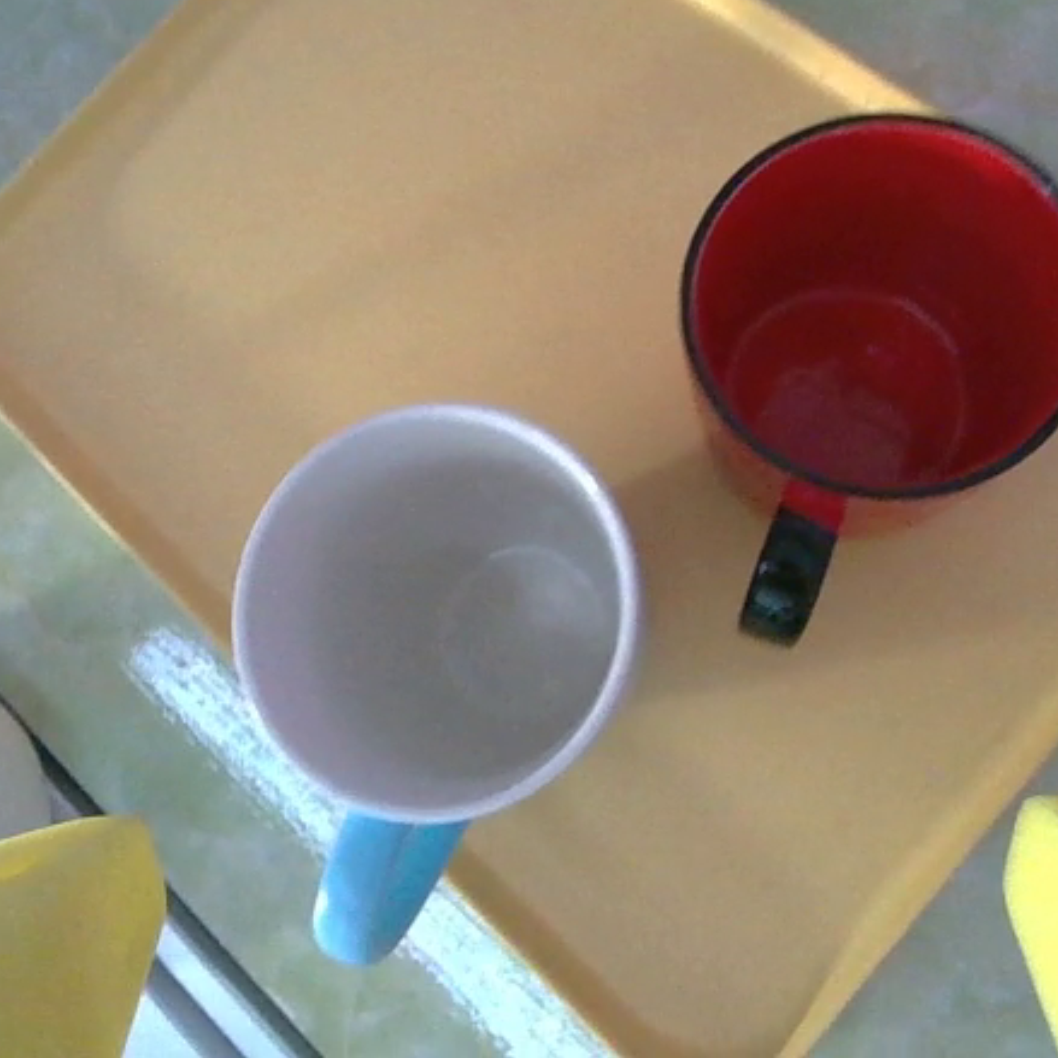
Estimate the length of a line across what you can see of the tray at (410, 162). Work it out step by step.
Physical size ≈ 38.0 cm
Opposite edges: (155, 37), (1034, 763)
Apparent size = √((1034 - 155)² + (763 - 37)²) = 1140 px
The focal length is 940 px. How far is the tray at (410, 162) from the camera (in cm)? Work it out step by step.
Depth = focal length · physical size / apparent size = 940 · 38.0 / 1140 = 31.3 cm
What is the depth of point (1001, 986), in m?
0.247
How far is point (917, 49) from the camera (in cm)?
30.7
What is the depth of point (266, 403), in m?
0.315
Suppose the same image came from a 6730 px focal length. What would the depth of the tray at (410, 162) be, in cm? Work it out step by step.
Depth = focal length · physical size / apparent size = 6730 · 38.0 / 1140 = 224.3 cm
